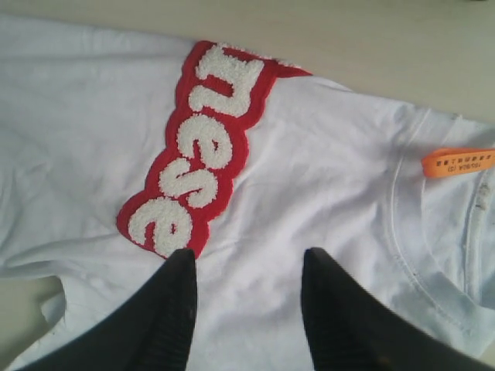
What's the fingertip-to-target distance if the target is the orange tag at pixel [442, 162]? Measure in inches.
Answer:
about 6.6 in
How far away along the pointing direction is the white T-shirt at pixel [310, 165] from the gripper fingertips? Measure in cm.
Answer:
about 14.1 cm
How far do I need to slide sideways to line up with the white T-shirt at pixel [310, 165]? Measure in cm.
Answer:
right by 4.3 cm
